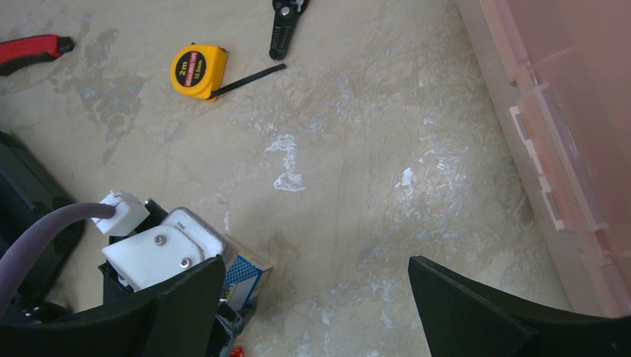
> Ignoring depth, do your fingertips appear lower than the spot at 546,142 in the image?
yes
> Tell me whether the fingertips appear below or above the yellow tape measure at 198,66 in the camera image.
below
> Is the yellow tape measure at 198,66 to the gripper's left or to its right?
left
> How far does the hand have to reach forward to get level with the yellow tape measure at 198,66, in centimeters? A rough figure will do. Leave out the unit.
25
